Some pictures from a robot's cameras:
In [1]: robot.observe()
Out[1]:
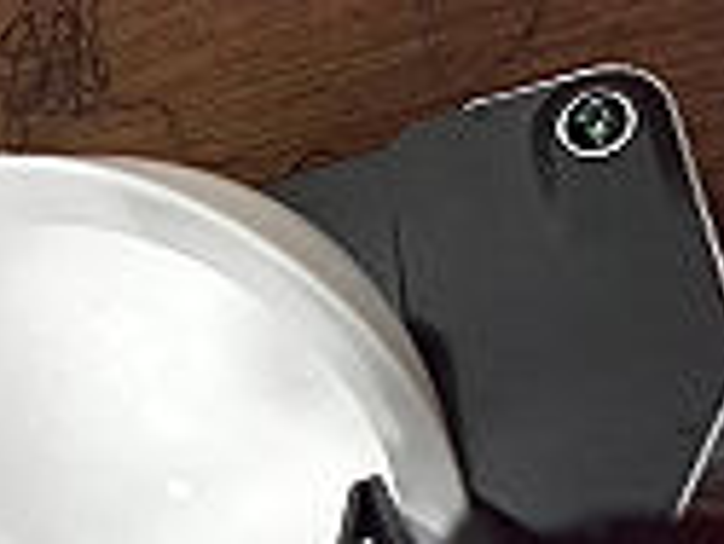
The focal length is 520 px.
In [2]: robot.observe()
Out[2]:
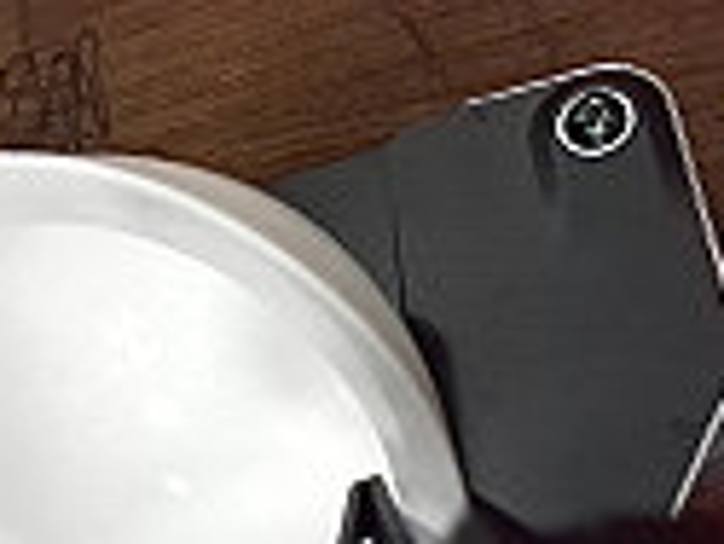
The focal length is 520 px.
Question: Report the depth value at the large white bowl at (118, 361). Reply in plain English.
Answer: Measured from the camera, the large white bowl at (118, 361) is 15.2 cm away.

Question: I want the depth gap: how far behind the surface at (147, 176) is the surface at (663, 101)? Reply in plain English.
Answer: From the camera, the surface at (663, 101) is more distant than the surface at (147, 176) by 30.6 cm.

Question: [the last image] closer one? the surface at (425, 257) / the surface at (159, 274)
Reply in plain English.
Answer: From the camera's viewpoint, the closer of the surface at (425, 257) and the surface at (159, 274) is the surface at (159, 274).

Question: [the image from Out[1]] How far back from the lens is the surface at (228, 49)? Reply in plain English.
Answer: The range from the camera to the surface at (228, 49) is 77.9 cm.

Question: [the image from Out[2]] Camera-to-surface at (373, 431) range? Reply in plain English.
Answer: In camera coordinates, the surface at (373, 431) has a depth of 13.8 cm.

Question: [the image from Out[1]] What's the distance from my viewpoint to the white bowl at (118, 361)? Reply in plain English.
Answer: Along the camera's viewing axis, the white bowl at (118, 361) is 15.3 cm out.

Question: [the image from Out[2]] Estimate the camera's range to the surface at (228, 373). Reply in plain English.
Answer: Along the camera's viewing axis, the surface at (228, 373) is 14.5 cm out.

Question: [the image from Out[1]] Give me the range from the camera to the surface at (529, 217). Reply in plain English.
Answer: The surface at (529, 217) lies at roughly 43.2 cm from the camera.

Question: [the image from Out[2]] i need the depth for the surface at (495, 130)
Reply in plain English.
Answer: Seen from the camera, the surface at (495, 130) lies at a depth of 45.9 cm.

